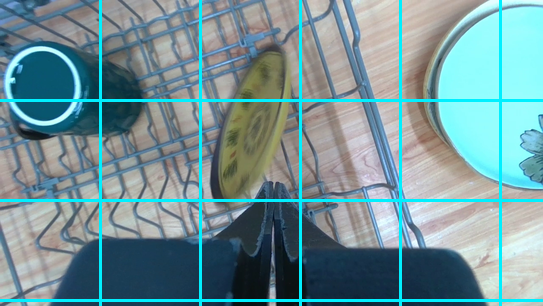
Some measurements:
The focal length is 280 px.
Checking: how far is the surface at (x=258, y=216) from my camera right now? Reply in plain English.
Depth: 9.6 cm.

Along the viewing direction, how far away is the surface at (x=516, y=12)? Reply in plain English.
The camera is 29.3 cm from the surface at (x=516, y=12).

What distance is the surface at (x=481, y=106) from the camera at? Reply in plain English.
30.8 cm from the camera.

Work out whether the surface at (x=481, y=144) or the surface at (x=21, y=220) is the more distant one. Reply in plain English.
My answer is the surface at (x=21, y=220).

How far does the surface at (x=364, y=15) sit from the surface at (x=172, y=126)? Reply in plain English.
Roughly 26.6 cm in a straight line.

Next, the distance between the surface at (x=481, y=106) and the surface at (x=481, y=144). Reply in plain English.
Roughly 4.7 cm in a straight line.

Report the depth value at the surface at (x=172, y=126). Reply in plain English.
Somewhere near 33.4 cm.

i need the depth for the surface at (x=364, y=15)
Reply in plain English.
That's 32.8 cm.

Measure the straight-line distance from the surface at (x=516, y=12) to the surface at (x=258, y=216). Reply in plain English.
Close to 37.3 cm.

